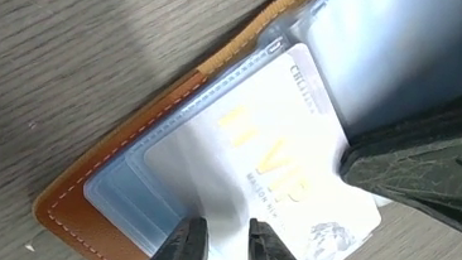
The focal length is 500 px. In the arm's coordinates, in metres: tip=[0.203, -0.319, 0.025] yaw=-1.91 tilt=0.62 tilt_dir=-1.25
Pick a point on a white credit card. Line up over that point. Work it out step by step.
White credit card: pixel (258, 155)
Where the gripper would land: (218, 221)
Offset right in the picture ~ 0.013 m
Offset up in the picture ~ 0.020 m
Picture right, in the arm's axes = (cos(yaw), sin(yaw)) = (cos(-1.91), sin(-1.91)) = (-0.333, -0.943)
Picture up, in the arm's axes = (-sin(yaw), cos(yaw)) = (0.943, -0.333)
Move = offset right * picture right + offset up * picture up = 0.013 * (-0.333, -0.943) + 0.020 * (0.943, -0.333) = (0.015, -0.019) m
Goal = tip + move = (0.203, -0.319) + (0.015, -0.019) = (0.218, -0.338) m
Distance to move = sqrt(0.015**2 + (-0.019)**2) = 0.024 m
Lined up already (within 0.02 m)? 0.024 >= 0.02, so no
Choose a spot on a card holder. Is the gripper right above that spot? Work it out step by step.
Card holder: pixel (292, 17)
Where the gripper would land: (218, 221)
Offset right in the picture ~ 0.026 m
Offset up in the picture ~ 0.059 m
Picture right, in the arm's axes = (cos(yaw), sin(yaw)) = (cos(-1.91), sin(-1.91)) = (-0.333, -0.943)
Picture up, in the arm's axes = (-sin(yaw), cos(yaw)) = (0.943, -0.333)
Move = offset right * picture right + offset up * picture up = 0.026 * (-0.333, -0.943) + 0.059 * (0.943, -0.333) = (0.047, -0.044) m
Goal = tip + move = (0.203, -0.319) + (0.047, -0.044) = (0.250, -0.363) m
Distance to move = sqrt(0.047**2 + (-0.044)**2) = 0.064 m
Lined up (within 0.02 m)? 0.064 >= 0.02, so no
